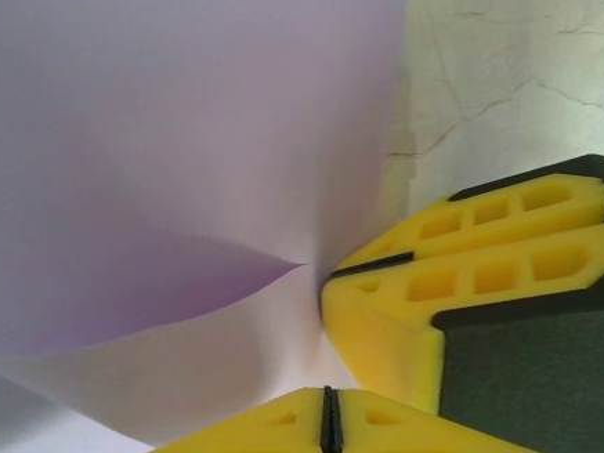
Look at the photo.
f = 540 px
Quick one: how much further out is the surface at (436, 362) than the surface at (2, 68) (centimetres)? Use a full sentence. With the surface at (2, 68) set to zero depth, the surface at (436, 362) sits at 2.2 cm.
Quick one: how much further out is the surface at (456, 167) than the paper at (141, 86) (centimetres)? Use a full sentence. With the paper at (141, 86) set to zero depth, the surface at (456, 167) sits at 6.6 cm.
Roughly how far is the paper at (141, 86) from the surface at (282, 182) in the actual scene (centimetres)? Use a full sentence. The vector from the paper at (141, 86) to the surface at (282, 182) has a length of 3.5 cm.
If I'm looking through this camera, how far away is the surface at (187, 395) (centimetres)? Use a full sentence. In camera coordinates, the surface at (187, 395) has a depth of 11.2 cm.
is the surface at (337, 51) closer than 6 cm to the camera No
How far into the scene is the surface at (509, 267), counting from the camera (centimetres)? Use a full sentence. The range from the camera to the surface at (509, 267) is 10.2 cm.
